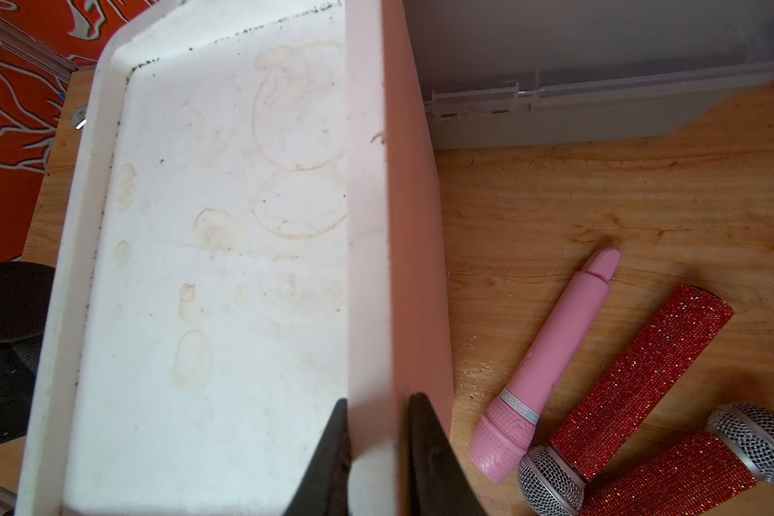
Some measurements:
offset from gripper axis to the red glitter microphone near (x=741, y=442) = right 28 cm, then down 15 cm
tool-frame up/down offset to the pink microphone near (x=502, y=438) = down 19 cm
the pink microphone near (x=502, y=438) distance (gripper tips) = 24 cm
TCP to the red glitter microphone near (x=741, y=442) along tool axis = 8 cm
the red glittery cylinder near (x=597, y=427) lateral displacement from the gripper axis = right 19 cm
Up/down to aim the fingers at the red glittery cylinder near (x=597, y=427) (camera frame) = down
